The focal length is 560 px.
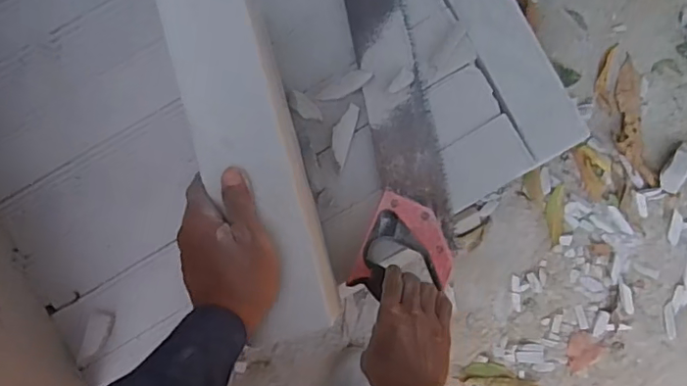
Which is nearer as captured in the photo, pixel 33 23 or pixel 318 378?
pixel 33 23

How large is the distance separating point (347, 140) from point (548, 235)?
28.50 inches

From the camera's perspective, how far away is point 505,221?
1.221 metres

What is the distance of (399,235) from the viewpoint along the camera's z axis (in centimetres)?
64.6

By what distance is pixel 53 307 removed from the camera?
2.162 feet

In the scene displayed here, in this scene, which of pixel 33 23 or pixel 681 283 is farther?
pixel 681 283

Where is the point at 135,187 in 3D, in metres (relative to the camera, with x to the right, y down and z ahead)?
(-0.246, -0.005, 0.674)

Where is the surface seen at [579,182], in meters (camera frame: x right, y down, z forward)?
(0.537, -0.021, 1.239)

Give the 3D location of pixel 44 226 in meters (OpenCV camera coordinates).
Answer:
(-0.350, 0.042, 0.668)

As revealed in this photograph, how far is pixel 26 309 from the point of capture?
2.053 feet

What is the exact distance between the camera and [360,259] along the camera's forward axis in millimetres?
639

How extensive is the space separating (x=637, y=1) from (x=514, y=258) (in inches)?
26.45

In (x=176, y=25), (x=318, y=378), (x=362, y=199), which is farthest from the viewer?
(x=318, y=378)

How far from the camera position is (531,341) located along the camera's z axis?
1218mm

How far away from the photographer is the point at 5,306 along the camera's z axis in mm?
597

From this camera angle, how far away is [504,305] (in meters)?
1.225

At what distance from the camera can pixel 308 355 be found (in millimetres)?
1244

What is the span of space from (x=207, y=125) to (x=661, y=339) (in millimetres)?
1191

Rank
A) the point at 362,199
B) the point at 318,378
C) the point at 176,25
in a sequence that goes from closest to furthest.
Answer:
the point at 176,25
the point at 362,199
the point at 318,378

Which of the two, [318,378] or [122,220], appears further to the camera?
[318,378]

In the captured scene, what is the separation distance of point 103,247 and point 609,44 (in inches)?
45.38

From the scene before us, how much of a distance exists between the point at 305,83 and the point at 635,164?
34.69 inches

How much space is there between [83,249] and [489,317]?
872 millimetres
